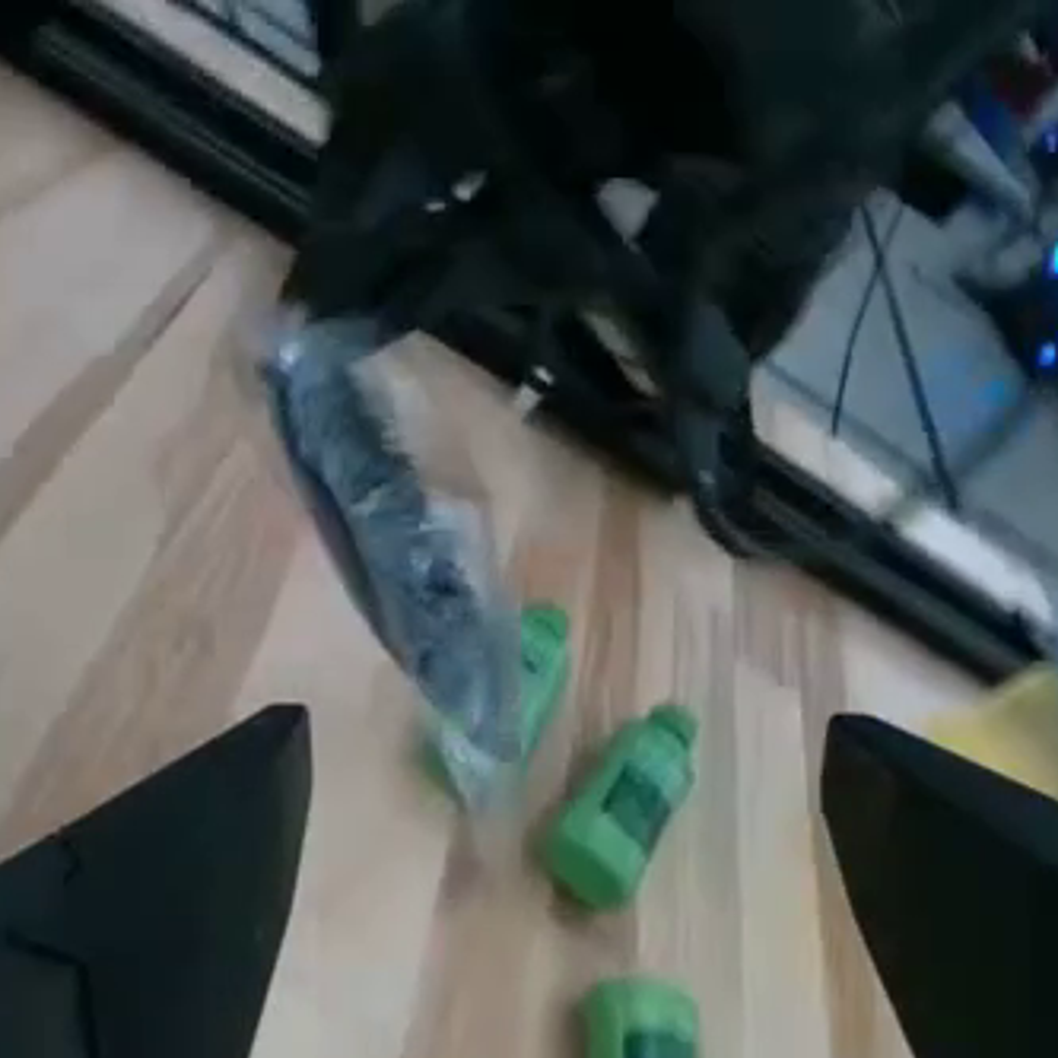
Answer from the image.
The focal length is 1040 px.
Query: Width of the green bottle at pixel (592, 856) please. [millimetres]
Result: About 32 millimetres, judging by the image.
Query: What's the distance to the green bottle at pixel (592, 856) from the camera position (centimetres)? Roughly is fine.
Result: About 36 centimetres.
